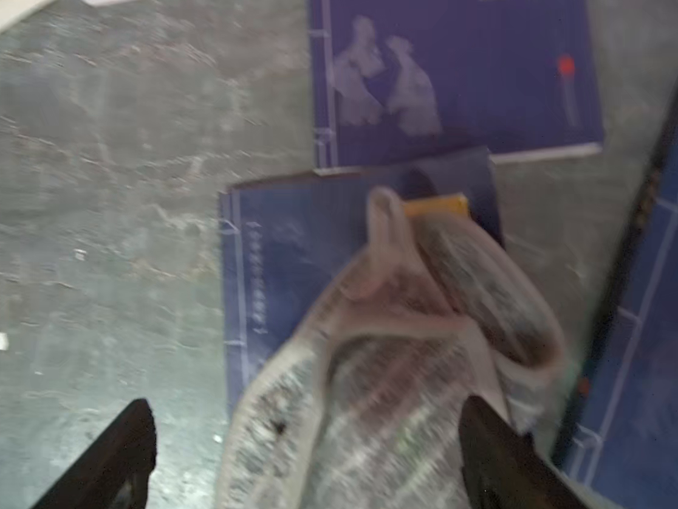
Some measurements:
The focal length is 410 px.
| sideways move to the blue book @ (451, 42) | 7.1 cm right. |
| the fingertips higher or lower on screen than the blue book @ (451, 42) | Lower. |
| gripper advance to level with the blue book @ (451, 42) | 15.1 cm. |
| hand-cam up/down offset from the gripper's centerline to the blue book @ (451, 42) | 6.0 cm up. |
